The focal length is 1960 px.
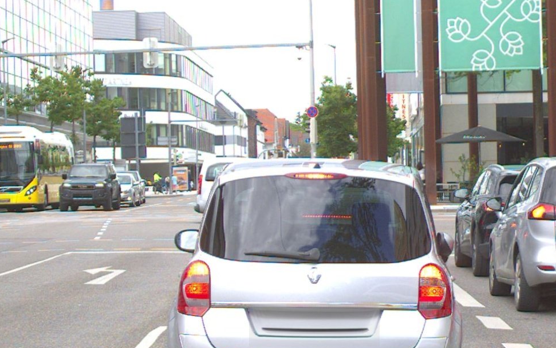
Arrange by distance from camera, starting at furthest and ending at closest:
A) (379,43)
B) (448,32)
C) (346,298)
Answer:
(379,43) > (448,32) > (346,298)

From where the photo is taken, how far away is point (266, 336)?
1068cm

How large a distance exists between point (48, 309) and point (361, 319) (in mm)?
10090

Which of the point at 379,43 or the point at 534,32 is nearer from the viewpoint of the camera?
the point at 534,32

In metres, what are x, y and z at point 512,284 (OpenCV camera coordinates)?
(2.80, 1.31, 23.35)

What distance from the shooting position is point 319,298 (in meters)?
10.7

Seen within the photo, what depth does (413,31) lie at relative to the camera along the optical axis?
68725 millimetres

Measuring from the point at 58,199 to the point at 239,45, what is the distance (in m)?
11.1

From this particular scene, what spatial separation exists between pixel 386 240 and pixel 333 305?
0.50m

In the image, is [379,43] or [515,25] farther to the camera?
[379,43]

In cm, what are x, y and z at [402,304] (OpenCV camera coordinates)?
(68, 71, 1067)

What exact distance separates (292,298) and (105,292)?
1278 centimetres

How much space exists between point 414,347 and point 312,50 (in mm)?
58996

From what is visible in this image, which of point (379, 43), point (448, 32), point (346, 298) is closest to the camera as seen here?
point (346, 298)

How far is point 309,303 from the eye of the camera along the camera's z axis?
35.0ft

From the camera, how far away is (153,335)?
17494mm

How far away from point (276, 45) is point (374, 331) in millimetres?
59025

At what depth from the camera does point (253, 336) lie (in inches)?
422

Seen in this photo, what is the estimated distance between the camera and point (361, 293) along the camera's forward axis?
10694 millimetres

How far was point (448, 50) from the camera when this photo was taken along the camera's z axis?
68.5 m

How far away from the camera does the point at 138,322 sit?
61.9ft

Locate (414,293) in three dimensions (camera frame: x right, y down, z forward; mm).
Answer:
(746, 649, 10716)
